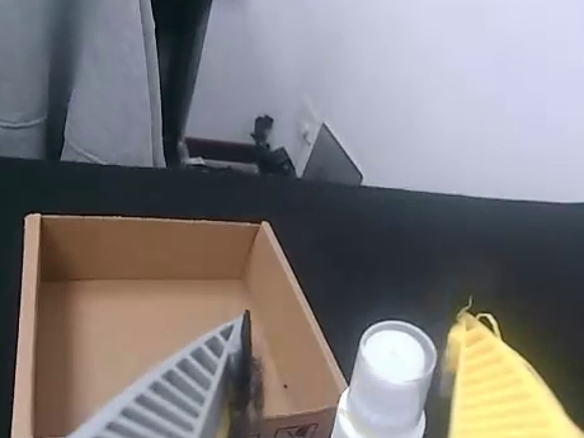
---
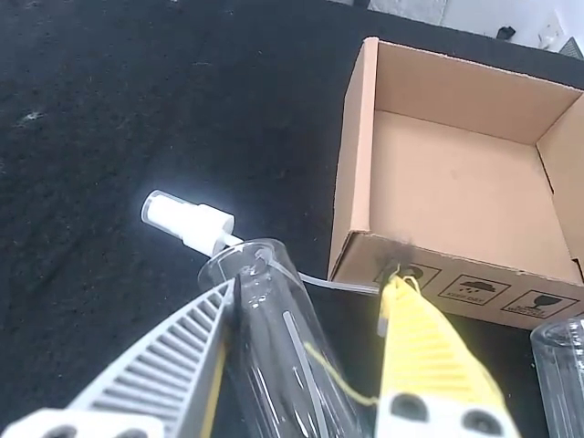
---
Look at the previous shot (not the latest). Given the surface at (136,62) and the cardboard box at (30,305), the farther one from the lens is the surface at (136,62).
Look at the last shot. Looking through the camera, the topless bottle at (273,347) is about 14.9 cm away.
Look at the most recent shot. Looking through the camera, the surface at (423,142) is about 29.5 cm away.
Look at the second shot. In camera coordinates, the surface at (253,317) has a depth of 15.5 cm.
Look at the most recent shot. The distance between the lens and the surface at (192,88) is 29.6 cm.
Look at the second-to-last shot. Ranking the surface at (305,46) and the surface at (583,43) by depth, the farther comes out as the surface at (305,46).
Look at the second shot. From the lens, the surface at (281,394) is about 14.2 cm away.
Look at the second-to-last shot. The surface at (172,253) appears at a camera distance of 40.1 cm.
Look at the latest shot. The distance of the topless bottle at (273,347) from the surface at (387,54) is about 20.9 cm.
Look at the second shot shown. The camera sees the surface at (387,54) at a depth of 27.3 cm.
